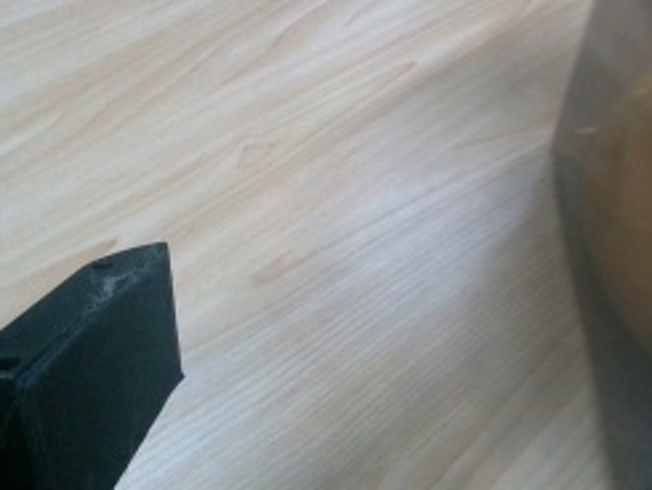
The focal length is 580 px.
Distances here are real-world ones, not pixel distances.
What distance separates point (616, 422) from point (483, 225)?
0.097 meters

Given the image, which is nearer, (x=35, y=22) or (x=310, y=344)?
(x=310, y=344)

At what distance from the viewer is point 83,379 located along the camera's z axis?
7.3cm

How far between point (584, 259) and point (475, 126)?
0.087 m

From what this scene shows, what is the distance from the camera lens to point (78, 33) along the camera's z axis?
12.96 inches

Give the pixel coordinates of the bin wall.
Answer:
(634, 267)

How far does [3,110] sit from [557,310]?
278mm

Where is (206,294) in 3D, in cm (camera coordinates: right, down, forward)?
(-4.8, 2.0, 24.0)

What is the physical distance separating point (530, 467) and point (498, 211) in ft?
0.364

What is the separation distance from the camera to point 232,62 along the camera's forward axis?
12.32 inches

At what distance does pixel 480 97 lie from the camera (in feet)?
0.970

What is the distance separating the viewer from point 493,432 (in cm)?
20.5

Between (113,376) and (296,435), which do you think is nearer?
(113,376)

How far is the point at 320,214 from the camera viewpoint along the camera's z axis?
0.259 m

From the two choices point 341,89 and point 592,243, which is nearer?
point 592,243

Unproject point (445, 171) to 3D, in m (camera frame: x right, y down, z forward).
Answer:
(0.057, -0.034, 0.270)

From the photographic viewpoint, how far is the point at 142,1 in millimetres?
343

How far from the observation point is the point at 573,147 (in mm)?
256
